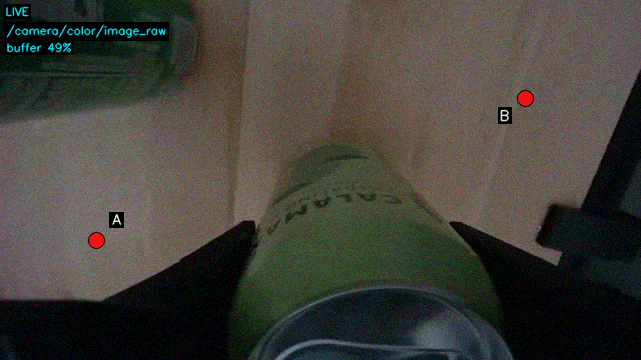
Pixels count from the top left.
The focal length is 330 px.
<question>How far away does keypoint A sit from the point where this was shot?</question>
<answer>around 7.2 inches</answer>
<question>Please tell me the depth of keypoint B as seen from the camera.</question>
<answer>around 6.5 inches</answer>
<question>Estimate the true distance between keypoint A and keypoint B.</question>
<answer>around 9.7 inches</answer>
